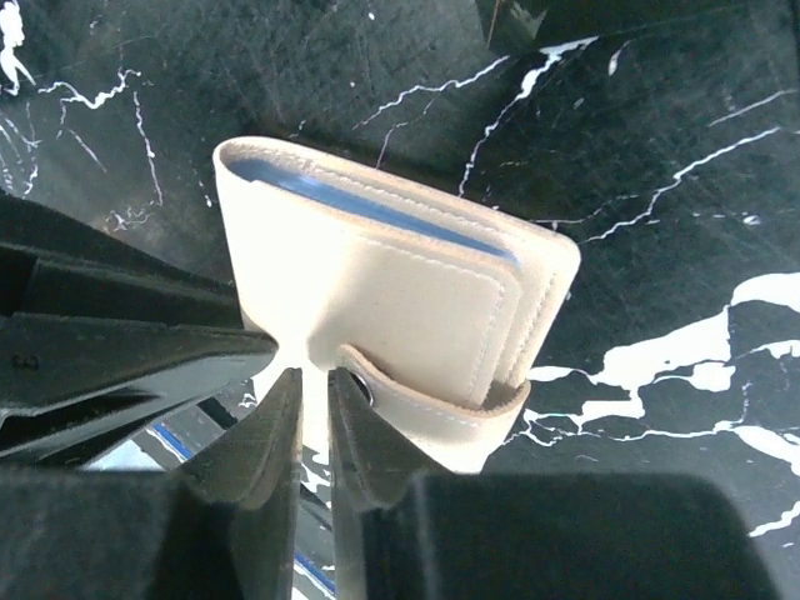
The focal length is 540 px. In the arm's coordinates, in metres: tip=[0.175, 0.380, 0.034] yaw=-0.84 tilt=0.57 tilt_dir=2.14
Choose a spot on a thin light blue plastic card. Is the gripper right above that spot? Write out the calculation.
Thin light blue plastic card: at (390, 215)
Spot straight below the gripper: (328, 356)
Gap right in the picture ≈ 0.011 m
Gap up in the picture ≈ 0.050 m
Picture right, in the arm's axes = (cos(yaw), sin(yaw)) = (cos(-0.84), sin(-0.84)) = (0.667, -0.745)
Picture up, in the arm's axes = (-sin(yaw), cos(yaw)) = (0.745, 0.667)
Move = gap right · picture right + gap up · picture up = 0.011 · (0.667, -0.745) + 0.050 · (0.745, 0.667) = (0.045, 0.025) m
Target = tip + move = (0.175, 0.380) + (0.045, 0.025) = (0.220, 0.405) m
Distance to move = √(0.045² + 0.025²) = 0.051 m
Lined up (within 0.02 m)? 0.051 ≥ 0.02, so no
